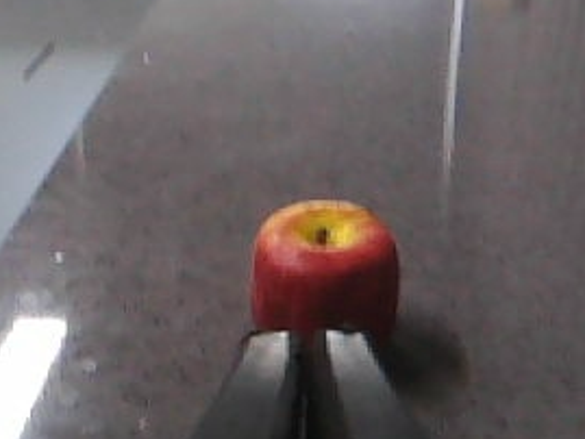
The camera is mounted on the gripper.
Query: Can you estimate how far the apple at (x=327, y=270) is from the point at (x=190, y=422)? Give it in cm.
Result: 8.3 cm
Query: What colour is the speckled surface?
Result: The speckled surface is greyish brown.
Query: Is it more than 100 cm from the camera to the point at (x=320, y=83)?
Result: no
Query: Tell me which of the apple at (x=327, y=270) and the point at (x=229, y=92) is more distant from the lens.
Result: the point at (x=229, y=92)
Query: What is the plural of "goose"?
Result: Geese
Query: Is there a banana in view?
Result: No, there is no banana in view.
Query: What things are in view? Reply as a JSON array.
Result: ["apple", "gripper fingers", "speckled shiny surface"]
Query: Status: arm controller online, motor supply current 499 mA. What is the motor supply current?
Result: 499 mA
